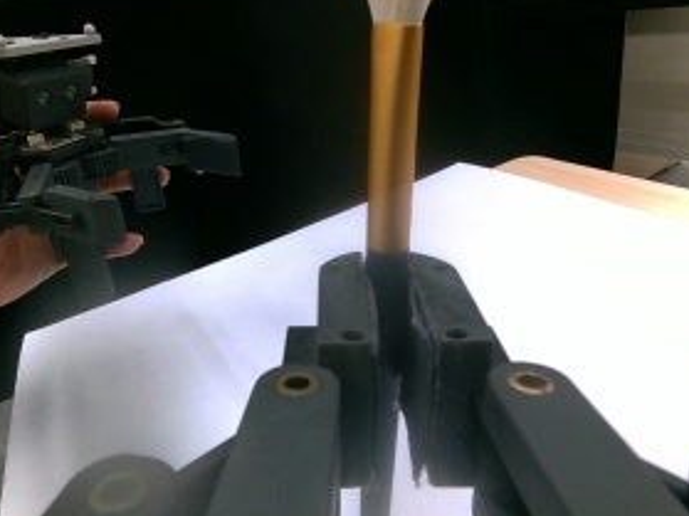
The z-distance from the camera to the surface at (267, 60) is 1064 millimetres.
Of the surface at (606, 297) and the surface at (188, 218), the one farther from the camera is the surface at (188, 218).
The surface at (156, 260) appears at a camera distance of 1082 millimetres.
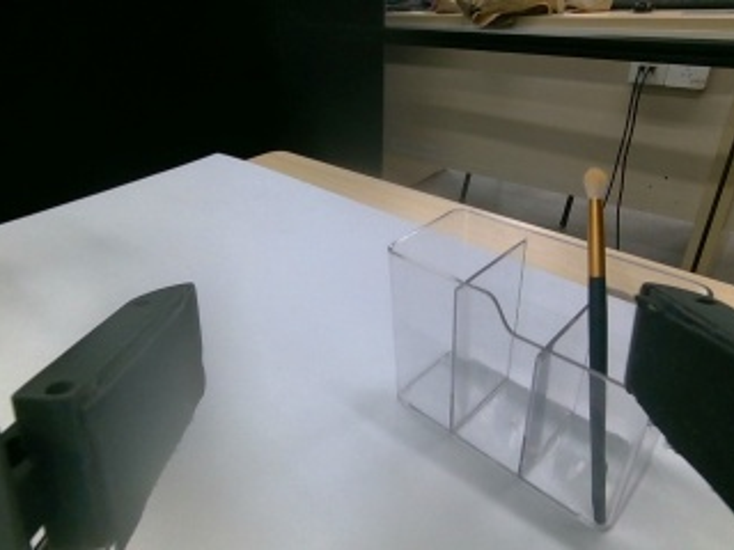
The z-distance from the camera to the surface at (200, 253) is 459 millimetres.
Of the surface at (375, 450) and the surface at (205, 328), the one farther from the camera is the surface at (205, 328).
The surface at (496, 95) appears at a camera distance of 1533 millimetres.
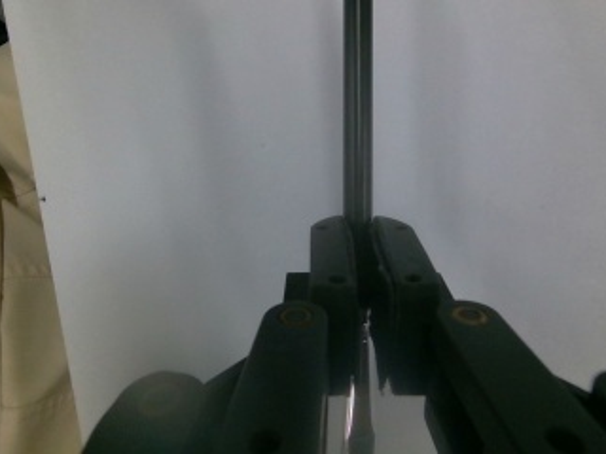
The z-distance from the camera to the surface at (196, 144) is 153 millimetres.
Of the surface at (17, 303) and the surface at (283, 195), the one farther from the camera is the surface at (17, 303).
The surface at (483, 269) appears at a camera distance of 133 millimetres.
